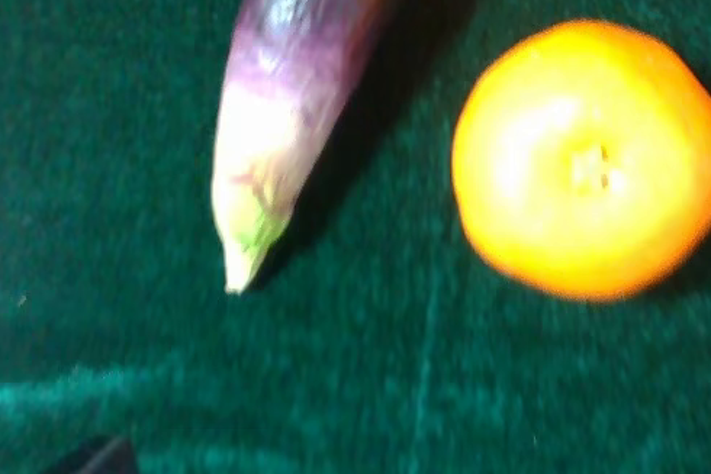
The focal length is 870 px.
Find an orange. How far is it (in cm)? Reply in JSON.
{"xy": [592, 150], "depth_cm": 22.1}
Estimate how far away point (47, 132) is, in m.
0.302
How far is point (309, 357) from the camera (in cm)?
30.2
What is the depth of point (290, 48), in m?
0.245
